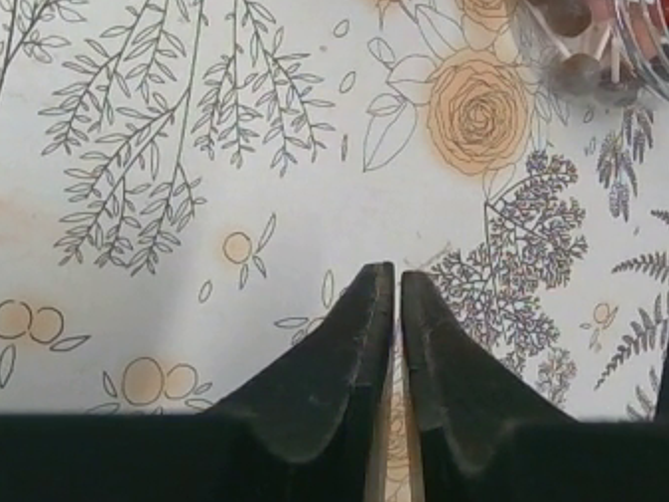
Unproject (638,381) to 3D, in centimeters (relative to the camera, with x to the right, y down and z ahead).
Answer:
(11.6, 5.0, 29.3)

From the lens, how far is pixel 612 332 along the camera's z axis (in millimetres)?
284

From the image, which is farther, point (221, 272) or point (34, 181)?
point (221, 272)

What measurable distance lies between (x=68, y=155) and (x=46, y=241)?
0.071ft

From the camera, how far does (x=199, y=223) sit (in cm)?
21.4

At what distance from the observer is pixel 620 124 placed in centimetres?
27.2

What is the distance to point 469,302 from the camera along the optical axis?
0.836ft

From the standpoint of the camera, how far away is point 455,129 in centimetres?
24.3

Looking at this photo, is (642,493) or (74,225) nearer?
(642,493)

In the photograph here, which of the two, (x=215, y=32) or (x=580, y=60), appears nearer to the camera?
(x=215, y=32)

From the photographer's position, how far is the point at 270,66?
21.5 centimetres

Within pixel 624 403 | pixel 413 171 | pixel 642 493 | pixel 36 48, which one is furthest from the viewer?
pixel 624 403

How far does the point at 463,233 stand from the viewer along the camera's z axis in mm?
250

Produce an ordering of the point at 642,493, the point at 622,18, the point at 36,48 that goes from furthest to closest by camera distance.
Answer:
the point at 622,18 → the point at 36,48 → the point at 642,493

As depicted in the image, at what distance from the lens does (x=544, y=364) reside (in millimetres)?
272

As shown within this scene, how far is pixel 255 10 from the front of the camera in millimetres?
211

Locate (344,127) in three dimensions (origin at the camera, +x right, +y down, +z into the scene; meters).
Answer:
(0.003, -0.036, 0.227)

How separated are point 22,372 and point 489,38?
0.165 meters

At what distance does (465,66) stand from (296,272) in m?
0.084

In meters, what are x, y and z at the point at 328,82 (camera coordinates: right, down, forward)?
(-0.002, -0.049, 0.223)

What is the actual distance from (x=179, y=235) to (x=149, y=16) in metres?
0.057

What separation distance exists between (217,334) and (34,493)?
18.9cm

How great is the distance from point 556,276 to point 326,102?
0.106m
